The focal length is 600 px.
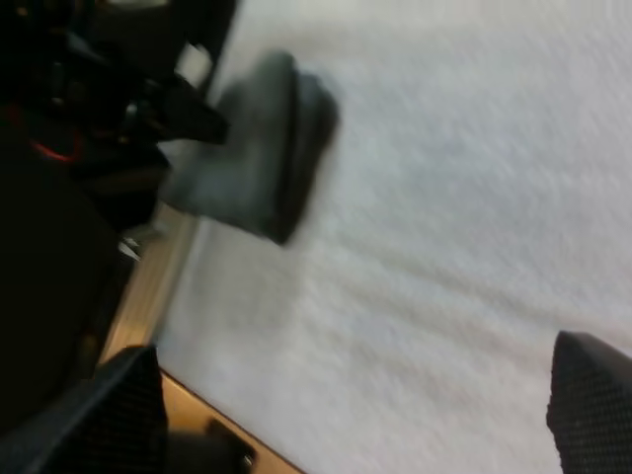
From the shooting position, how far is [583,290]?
367 mm

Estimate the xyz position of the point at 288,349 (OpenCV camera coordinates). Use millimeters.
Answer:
(-30, 90, 524)

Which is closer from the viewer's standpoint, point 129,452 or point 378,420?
point 129,452

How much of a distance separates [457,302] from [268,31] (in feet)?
1.361

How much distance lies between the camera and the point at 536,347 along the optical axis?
1.237 ft

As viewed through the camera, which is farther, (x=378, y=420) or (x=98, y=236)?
(x=98, y=236)

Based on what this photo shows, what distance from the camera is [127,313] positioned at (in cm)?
69.5

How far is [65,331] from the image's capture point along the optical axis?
48.53 inches

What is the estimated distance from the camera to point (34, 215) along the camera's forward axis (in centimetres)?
114.5

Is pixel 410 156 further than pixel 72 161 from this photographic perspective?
No

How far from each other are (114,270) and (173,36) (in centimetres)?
49.2

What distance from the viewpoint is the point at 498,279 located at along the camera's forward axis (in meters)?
0.407

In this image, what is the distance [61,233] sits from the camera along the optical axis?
118.5 cm

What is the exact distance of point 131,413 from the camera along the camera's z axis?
9.4 cm

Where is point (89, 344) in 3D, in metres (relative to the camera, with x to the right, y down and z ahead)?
(-0.484, 0.203, 1.256)

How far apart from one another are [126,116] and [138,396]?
40.6cm

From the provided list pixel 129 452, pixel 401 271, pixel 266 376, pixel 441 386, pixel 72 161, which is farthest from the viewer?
pixel 72 161

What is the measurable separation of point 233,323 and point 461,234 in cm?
25.4

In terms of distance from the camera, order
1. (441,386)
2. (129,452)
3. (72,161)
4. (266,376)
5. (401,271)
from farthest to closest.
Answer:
(72,161) → (266,376) → (401,271) → (441,386) → (129,452)

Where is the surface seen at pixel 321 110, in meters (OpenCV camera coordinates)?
(-0.002, -0.123, 0.542)

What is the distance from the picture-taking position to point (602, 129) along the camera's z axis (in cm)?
38.8

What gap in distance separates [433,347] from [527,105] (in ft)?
0.605

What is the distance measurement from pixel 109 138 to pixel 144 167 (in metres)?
0.502
